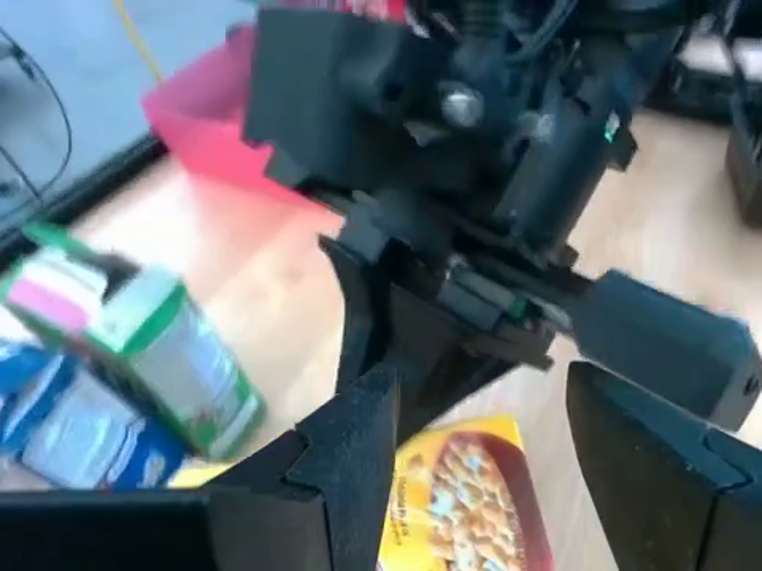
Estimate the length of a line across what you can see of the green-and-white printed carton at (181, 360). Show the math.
True span: about 13.5 cm
Endpoints: (35, 253), (261, 418)
Span in pixels = sqrt((261 - 35)^2 + (418 - 253)^2) = 280 px
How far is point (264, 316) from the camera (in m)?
0.346
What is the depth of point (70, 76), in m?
2.414
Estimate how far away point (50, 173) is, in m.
1.901
